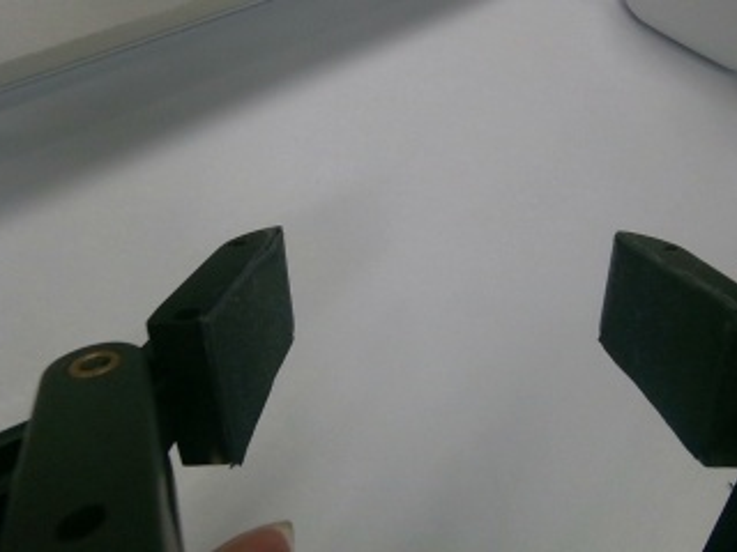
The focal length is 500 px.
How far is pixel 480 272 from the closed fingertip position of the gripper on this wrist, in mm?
107

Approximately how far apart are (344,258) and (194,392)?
126 millimetres

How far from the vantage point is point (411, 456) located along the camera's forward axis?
178 mm

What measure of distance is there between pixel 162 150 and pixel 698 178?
0.929 ft

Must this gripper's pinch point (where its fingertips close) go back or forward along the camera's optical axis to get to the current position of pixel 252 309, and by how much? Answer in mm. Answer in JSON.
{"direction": "back", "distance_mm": 21}

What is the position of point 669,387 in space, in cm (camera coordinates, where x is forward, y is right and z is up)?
(8.5, 5.4, -2.0)

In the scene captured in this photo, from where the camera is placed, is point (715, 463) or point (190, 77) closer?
point (715, 463)

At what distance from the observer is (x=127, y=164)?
0.632 feet

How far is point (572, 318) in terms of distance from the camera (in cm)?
21.7

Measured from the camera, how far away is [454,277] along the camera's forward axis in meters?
0.21

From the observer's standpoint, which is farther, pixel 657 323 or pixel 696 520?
pixel 696 520

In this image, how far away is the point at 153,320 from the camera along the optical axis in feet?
0.25

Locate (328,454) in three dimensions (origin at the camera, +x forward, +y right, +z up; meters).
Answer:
(0.171, -0.013, -0.061)

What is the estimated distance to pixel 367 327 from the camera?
0.630 ft

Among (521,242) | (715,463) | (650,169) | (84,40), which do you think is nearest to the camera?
(715,463)

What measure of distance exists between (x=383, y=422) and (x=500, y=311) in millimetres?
70

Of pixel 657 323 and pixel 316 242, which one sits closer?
pixel 657 323

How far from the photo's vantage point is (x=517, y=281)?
21.7cm

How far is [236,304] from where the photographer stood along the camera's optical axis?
8.3 centimetres

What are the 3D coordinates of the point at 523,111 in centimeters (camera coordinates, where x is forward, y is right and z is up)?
(25.7, 8.3, 8.7)

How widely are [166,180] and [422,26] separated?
0.514 feet

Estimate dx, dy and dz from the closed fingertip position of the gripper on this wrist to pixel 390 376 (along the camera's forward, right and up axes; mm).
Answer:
(76, -12, -31)

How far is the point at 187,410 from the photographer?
0.08 m

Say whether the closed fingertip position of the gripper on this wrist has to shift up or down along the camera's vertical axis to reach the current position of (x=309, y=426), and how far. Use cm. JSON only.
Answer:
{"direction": "down", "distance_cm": 4.5}

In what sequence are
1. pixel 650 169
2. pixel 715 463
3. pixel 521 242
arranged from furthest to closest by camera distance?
1. pixel 650 169
2. pixel 521 242
3. pixel 715 463

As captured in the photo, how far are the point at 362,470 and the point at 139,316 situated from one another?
0.09m

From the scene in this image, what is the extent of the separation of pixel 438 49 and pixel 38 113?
18.0cm
